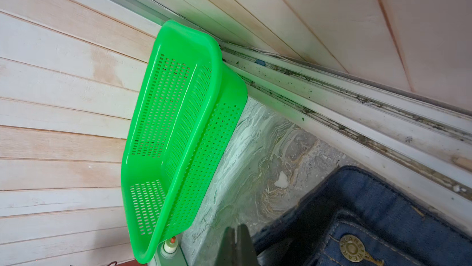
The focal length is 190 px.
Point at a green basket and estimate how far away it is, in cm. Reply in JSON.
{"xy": [192, 98], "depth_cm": 44.5}
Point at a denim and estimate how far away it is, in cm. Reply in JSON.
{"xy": [438, 265], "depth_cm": 14.5}
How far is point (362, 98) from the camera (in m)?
0.23
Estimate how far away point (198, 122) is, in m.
0.24
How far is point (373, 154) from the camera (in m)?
0.19
